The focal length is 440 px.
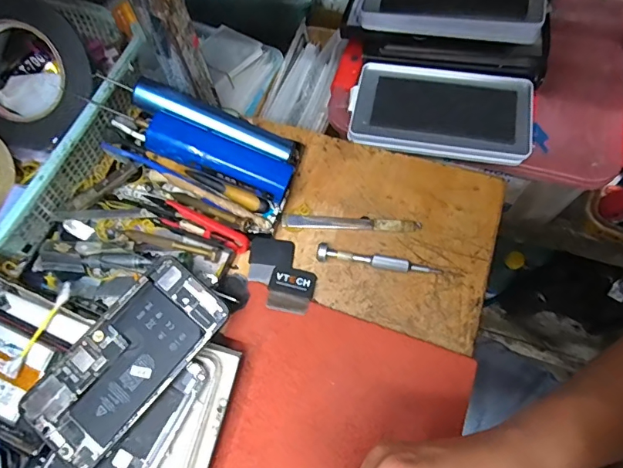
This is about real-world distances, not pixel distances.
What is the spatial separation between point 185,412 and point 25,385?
0.410 feet

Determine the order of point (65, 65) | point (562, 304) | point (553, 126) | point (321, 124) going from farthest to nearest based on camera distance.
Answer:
point (562, 304) > point (321, 124) > point (553, 126) > point (65, 65)

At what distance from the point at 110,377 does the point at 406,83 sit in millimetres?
404

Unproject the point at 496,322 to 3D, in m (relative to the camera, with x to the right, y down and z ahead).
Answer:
(0.392, 0.187, 0.941)

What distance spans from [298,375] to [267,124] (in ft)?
0.840

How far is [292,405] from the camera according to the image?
0.350m

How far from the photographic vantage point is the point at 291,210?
0.424 m

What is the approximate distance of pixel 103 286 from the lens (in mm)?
402

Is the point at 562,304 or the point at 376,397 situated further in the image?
the point at 562,304

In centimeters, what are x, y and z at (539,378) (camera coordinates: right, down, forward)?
(26.8, 16.9, 52.2)

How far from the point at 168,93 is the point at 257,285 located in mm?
194

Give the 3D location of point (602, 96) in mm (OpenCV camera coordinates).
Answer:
(329, -155, 501)

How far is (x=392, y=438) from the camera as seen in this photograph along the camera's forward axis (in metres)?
0.337

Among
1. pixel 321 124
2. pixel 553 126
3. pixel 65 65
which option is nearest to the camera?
pixel 65 65

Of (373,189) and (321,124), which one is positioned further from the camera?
(321,124)

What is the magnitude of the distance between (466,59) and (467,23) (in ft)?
0.126

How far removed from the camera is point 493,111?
46.7cm

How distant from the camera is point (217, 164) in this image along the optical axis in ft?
1.303

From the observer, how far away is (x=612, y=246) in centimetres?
56.5

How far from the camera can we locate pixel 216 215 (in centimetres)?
40.8

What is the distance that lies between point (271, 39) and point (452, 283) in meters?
0.504

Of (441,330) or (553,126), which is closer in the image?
(441,330)

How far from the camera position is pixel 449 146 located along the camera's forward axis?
0.454 metres
